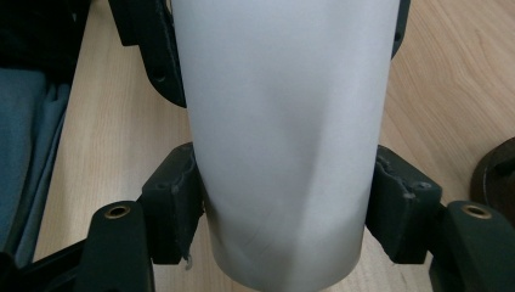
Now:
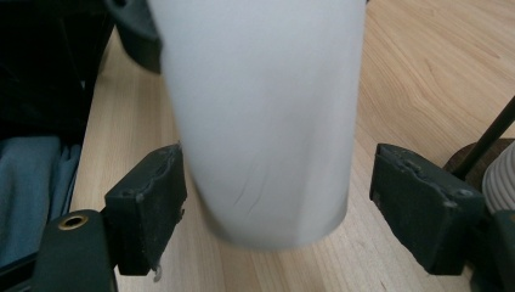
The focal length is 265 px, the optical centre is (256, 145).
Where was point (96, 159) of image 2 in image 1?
[87, 104]
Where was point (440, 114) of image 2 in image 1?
[485, 96]
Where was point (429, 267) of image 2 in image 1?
on the gripper
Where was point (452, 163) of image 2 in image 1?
[497, 154]
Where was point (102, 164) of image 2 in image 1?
[94, 110]
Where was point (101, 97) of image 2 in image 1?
[94, 32]
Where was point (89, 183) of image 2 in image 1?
[78, 130]
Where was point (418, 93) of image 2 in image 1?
[463, 68]
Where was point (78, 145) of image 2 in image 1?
[67, 85]
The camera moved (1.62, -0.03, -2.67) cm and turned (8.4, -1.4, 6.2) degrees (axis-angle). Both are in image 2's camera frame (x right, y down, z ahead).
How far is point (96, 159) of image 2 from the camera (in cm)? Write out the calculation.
Same point in image 1: (87, 104)
Lens distortion: small
With the camera's turn undone = (87, 104) rotated by (-8.4, 1.4, -6.2) degrees = (96, 161)
Shift in y = 161 - 159 = 2 px, too small to triangulate
Depth by eye ≈ 24.5 cm
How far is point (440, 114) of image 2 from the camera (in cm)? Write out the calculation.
Same point in image 1: (485, 96)
Lens distortion: small
With the camera's turn undone = (485, 96) rotated by (-8.4, 1.4, -6.2) degrees = (486, 110)
Shift in x = 486 - 440 = 46 px
Pixels from centre = 486 - 256 = 230 px
Depth = (focal length · move right - pixels from centre · move ahead) / shift = (265 · 1.62 - 230 · (-2.67)) / 46 = (429.3 - (-614.1)) / 46 = 1043.4 / 46 = 22.7 cm
